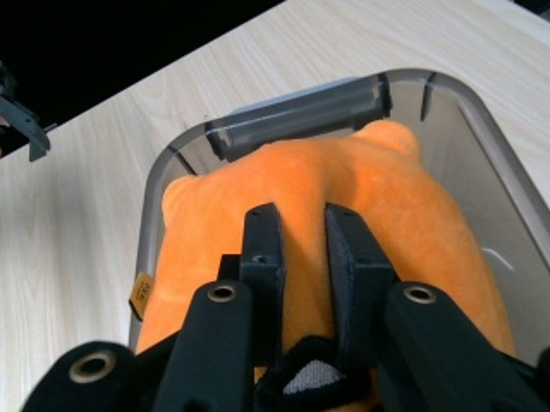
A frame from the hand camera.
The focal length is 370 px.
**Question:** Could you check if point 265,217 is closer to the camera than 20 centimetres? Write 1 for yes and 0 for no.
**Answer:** 1

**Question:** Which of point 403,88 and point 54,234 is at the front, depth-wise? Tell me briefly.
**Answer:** Should be point 403,88.

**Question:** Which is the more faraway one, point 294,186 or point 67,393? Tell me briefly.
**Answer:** point 294,186

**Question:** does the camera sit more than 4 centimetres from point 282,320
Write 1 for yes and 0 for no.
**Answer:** 1

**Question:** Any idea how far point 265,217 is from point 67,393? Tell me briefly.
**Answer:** Around 5.2 centimetres, point to point.

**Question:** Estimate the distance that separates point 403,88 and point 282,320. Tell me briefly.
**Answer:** Straight line: 15.0 centimetres.

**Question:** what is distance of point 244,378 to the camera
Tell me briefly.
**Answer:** About 5.0 centimetres from the camera.

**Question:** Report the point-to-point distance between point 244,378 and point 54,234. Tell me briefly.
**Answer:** About 38.8 centimetres.

